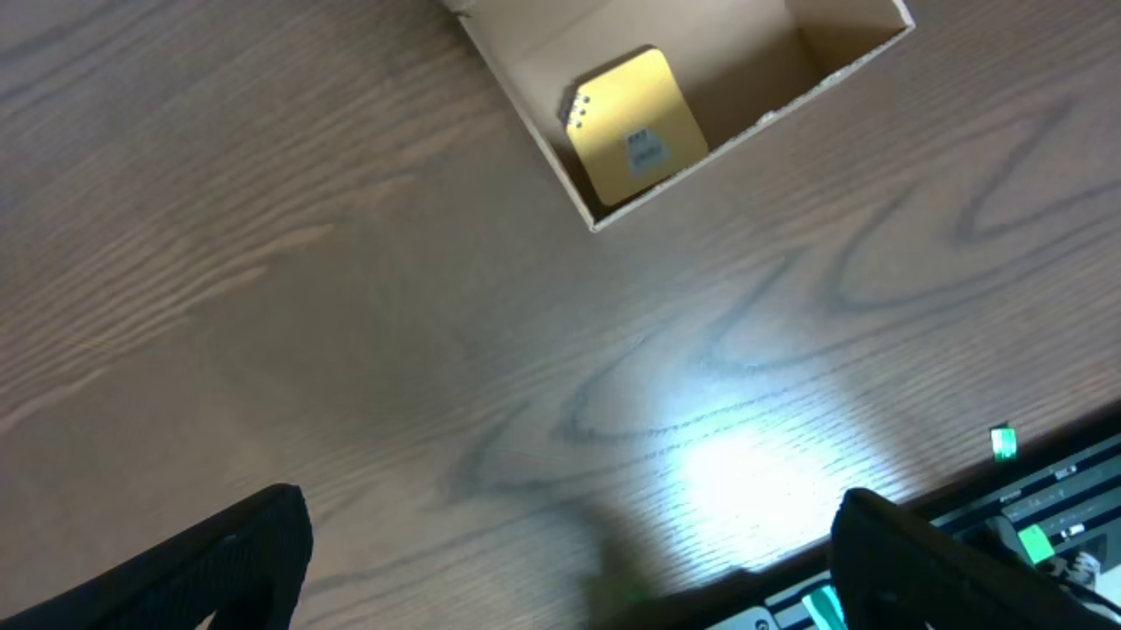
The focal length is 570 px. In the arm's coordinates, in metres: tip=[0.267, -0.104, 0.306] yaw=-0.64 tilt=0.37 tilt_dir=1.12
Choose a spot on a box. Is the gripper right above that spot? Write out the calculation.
Box: at (757, 51)
Going straight down, the gripper lands at: (595, 323)
Gap right in the image ~ 0.105 m
Gap up in the image ~ 0.187 m
Image right, in the arm's axes = (cos(yaw), sin(yaw)) = (cos(-0.64), sin(-0.64)) = (0.802, -0.597)
Image up, in the arm's axes = (-sin(yaw), cos(yaw)) = (0.597, 0.802)
Move = gap right * image right + gap up * image up = 0.105 * (0.802, -0.597) + 0.187 * (0.597, 0.802) = (0.196, 0.087) m
New position = tip + move = (0.267, -0.104) + (0.196, 0.087) = (0.463, -0.017) m
Distance to move = sqrt(0.196**2 + 0.087**2) = 0.214 m
Lined up (within 0.02 m)? 0.214 >= 0.02, so no
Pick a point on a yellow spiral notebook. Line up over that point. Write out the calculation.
Yellow spiral notebook: at (633, 128)
Going straight down, the gripper lands at: (595, 323)
Gap right in the image ~ 0.022 m
Gap up in the image ~ 0.134 m
Image right, in the arm's axes = (cos(yaw), sin(yaw)) = (cos(-0.64), sin(-0.64)) = (0.802, -0.597)
Image up, in the arm's axes = (-sin(yaw), cos(yaw)) = (0.597, 0.802)
Move = gap right * image right + gap up * image up = 0.022 * (0.802, -0.597) + 0.134 * (0.597, 0.802) = (0.098, 0.094) m
New position = tip + move = (0.267, -0.104) + (0.098, 0.094) = (0.365, -0.010) m
Distance to move = sqrt(0.098**2 + 0.094**2) = 0.136 m
Lined up before moving (within 0.02 m)? 0.136 >= 0.02, so no
